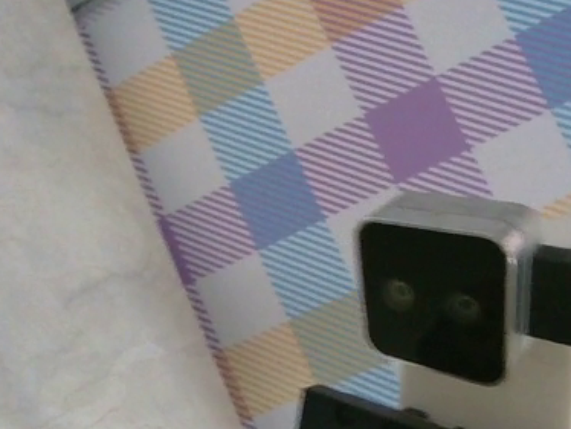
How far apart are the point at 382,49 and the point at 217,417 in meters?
0.43

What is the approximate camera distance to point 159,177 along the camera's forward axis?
2.432ft

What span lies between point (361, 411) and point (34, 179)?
0.41 meters

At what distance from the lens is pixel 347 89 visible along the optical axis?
688 mm

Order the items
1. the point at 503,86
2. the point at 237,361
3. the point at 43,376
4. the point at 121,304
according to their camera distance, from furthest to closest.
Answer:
the point at 237,361, the point at 503,86, the point at 121,304, the point at 43,376

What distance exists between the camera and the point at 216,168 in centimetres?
72.4

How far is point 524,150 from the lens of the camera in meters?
0.63

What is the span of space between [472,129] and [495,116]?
0.03 meters

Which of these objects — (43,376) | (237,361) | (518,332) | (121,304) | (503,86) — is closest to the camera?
(518,332)

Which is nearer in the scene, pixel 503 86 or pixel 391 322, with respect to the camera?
pixel 391 322

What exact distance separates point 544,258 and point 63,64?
1.981 ft

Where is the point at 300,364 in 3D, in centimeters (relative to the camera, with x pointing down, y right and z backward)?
(17.3, 1.7, -68.1)

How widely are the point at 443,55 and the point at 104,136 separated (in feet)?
1.22

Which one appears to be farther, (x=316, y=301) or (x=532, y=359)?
(x=316, y=301)

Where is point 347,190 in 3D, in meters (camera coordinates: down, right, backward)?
(-0.026, 0.070, -0.681)

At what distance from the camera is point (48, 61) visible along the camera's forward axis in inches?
24.07

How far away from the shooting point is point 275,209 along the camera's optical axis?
702 mm

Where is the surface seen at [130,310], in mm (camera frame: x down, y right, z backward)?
(86, -138, -532)

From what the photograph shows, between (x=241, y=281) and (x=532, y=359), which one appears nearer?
(x=532, y=359)

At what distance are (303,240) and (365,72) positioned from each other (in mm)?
200

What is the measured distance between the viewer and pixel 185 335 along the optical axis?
1.986 ft

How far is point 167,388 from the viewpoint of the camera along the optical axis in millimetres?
528

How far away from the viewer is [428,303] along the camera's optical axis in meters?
0.15
